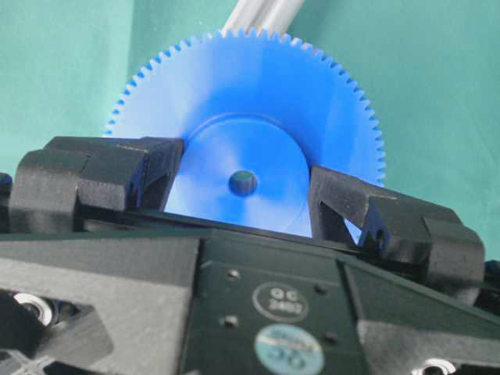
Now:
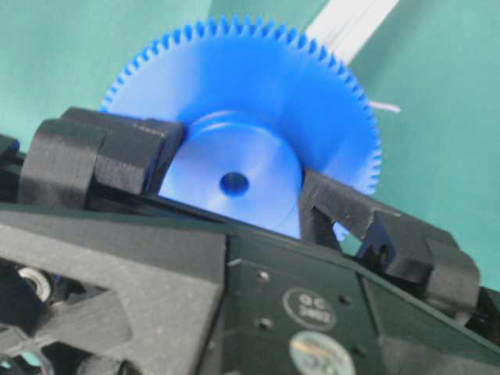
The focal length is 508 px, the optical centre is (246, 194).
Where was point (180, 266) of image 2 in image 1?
moved
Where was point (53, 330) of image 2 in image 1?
moved
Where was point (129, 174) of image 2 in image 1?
moved
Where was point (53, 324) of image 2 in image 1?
moved
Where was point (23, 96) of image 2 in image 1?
out of view
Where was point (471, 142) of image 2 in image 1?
[393, 149]
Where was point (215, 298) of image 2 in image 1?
moved
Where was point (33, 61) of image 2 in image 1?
out of view
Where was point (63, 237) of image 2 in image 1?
moved
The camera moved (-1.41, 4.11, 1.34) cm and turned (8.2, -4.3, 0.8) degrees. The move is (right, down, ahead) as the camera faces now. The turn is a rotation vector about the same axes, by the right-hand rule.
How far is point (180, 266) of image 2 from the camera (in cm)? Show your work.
In image 1: it moved, so can't triangulate
Estimated depth ~ 9.1 cm
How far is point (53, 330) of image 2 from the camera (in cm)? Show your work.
In image 1: it moved, so can't triangulate
Estimated depth ~ 9.3 cm
